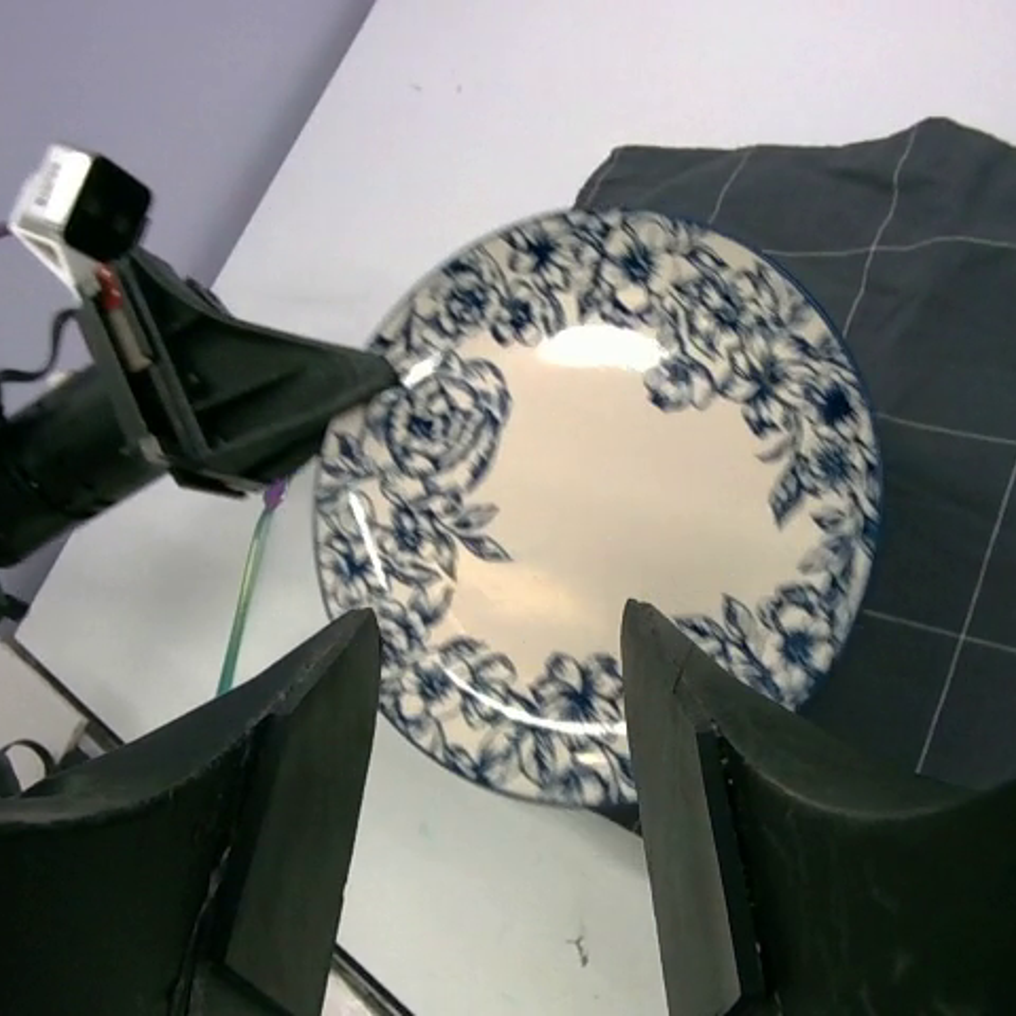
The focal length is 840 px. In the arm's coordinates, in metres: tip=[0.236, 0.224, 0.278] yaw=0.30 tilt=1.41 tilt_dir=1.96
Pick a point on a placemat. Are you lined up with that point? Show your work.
Placemat: pixel (1012, 291)
Where the gripper would land if lowered straight down: (823, 818)
Error right in the picture ≈ 0.126 m
Error up in the picture ≈ 0.209 m
Picture right, in the arm's axes = (cos(yaw), sin(yaw)) = (cos(0.30), sin(0.30)) = (0.955, 0.296)
Picture up, in the arm's axes = (-sin(yaw), cos(yaw)) = (-0.296, 0.955)
Move = error right · picture right + error up · picture up = 0.126 · (0.955, 0.296) + 0.209 · (-0.296, 0.955) = (0.058, 0.237) m
Goal = tip + move = (0.236, 0.224) + (0.058, 0.237) = (0.294, 0.461) m
Length of the move = √(0.058² + 0.237²) = 0.244 m
Lined up (within 0.02 m)? 0.244 ≥ 0.02, so no
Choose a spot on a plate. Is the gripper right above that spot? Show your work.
Plate: pixel (631, 413)
Where the gripper would land if lowered straight down: (823, 818)
Error right in the picture ≈ -0.015 m
Error up in the picture ≈ 0.122 m
Picture right, in the arm's axes = (cos(yaw), sin(yaw)) = (cos(0.30), sin(0.30)) = (0.955, 0.296)
Picture up, in the arm's axes = (-sin(yaw), cos(yaw)) = (-0.296, 0.955)
Move = error right · picture right + error up · picture up = -0.015 · (0.955, 0.296) + 0.122 · (-0.296, 0.955) = (-0.050, 0.112) m
Goal = tip + move = (0.236, 0.224) + (-0.050, 0.112) = (0.186, 0.336) m
Length of the move = √((-0.050)² + 0.112²) = 0.123 m
Lined up (within 0.02 m)? 0.123 ≥ 0.02, so no
